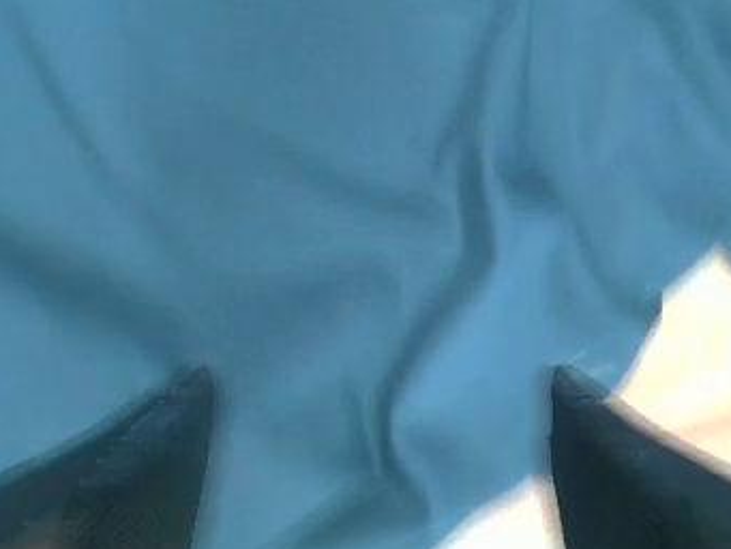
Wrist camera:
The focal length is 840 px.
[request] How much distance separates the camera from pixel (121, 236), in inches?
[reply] Approx. 12.9 in
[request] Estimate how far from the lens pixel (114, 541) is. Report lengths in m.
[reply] Approx. 0.095 m
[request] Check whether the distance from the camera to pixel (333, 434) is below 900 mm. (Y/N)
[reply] Y
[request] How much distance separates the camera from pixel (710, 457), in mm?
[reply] Approx. 423 mm
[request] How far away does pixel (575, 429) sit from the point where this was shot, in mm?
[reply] Approx. 127 mm
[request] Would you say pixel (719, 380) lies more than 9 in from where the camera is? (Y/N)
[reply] Y
